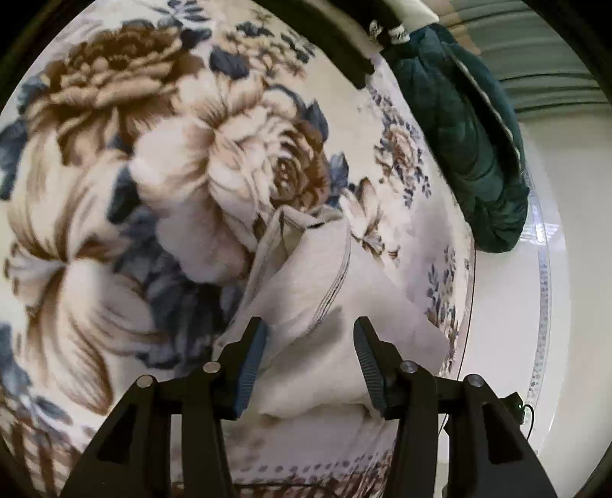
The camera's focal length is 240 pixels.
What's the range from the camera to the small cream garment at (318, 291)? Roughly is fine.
Seen from the camera, the small cream garment at (318, 291) lies at a depth of 14 centimetres.
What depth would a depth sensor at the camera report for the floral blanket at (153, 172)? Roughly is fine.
The camera is separated from the floral blanket at (153, 172) by 12 centimetres.
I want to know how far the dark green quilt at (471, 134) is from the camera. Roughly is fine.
The photo places the dark green quilt at (471, 134) at a depth of 38 centimetres.
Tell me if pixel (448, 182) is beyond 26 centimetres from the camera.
Yep
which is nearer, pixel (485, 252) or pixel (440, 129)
Between pixel (485, 252) and pixel (440, 129), the lens is nearest to pixel (440, 129).
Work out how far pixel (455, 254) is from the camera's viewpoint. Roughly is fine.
The estimated depth of pixel (455, 254) from the camera is 52 centimetres.
